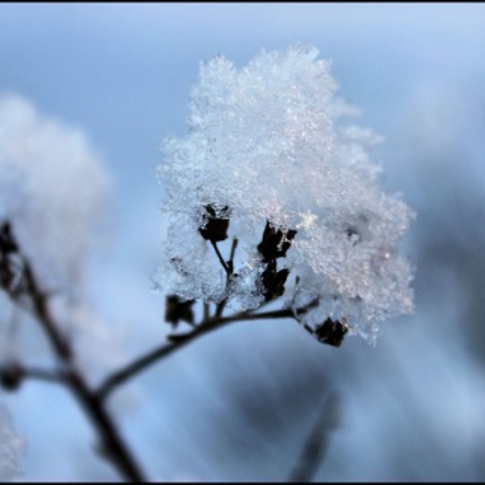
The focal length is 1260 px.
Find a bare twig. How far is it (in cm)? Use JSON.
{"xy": [67, 361], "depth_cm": 13.0}
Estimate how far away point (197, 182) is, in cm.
9.1
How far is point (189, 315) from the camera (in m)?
0.101
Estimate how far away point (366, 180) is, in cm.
9.8
